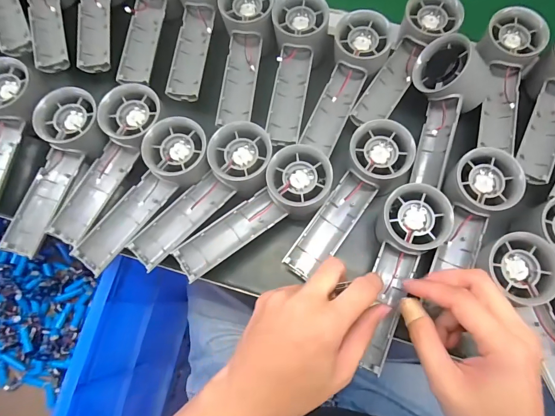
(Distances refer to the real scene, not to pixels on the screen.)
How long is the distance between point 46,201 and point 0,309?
56.2 cm

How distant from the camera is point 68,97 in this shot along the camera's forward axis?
13.45 inches

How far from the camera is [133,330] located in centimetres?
55.3

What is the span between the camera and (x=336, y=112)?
345 millimetres

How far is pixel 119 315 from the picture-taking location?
1.710 feet

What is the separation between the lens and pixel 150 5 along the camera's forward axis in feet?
1.278

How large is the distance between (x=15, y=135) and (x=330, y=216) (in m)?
0.324

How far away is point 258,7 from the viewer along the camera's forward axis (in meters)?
0.358

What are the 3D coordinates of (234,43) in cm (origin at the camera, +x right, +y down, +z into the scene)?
(-4.4, -17.6, 36.9)

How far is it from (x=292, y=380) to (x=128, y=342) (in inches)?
16.64

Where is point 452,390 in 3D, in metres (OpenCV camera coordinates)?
(0.115, 0.119, 0.212)

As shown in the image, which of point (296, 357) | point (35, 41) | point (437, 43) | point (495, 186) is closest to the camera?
point (296, 357)

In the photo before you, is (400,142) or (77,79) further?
(77,79)

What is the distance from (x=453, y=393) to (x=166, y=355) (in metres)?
0.531

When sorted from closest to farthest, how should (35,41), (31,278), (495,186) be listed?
(495,186) < (35,41) < (31,278)

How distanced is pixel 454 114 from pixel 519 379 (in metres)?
0.227

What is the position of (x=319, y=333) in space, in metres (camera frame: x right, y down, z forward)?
(0.027, 0.078, 0.211)

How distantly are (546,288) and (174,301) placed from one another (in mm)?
551

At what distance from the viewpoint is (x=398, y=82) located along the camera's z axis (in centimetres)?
34.1

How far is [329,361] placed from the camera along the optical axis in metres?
0.216

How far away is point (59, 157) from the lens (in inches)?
13.78

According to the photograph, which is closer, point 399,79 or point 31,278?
point 399,79

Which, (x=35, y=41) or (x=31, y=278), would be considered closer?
(x=35, y=41)
